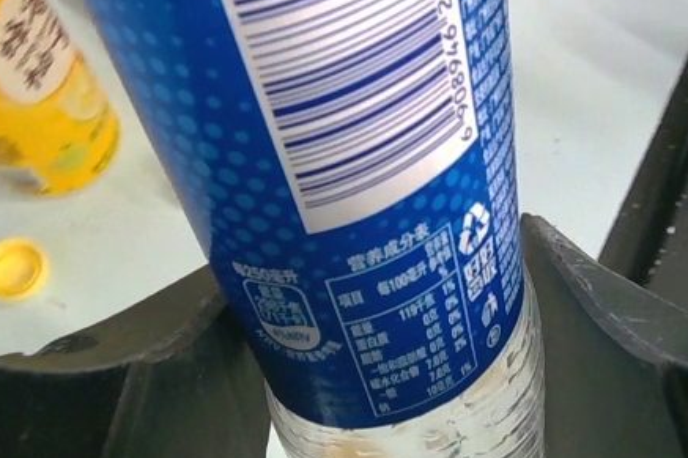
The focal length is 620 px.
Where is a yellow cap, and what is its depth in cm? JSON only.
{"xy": [13, 268], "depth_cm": 30.9}
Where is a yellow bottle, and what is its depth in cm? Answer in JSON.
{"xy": [10, 88], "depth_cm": 24.3}
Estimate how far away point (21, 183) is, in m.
0.308
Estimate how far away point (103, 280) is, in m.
0.317
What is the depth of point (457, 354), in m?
0.093
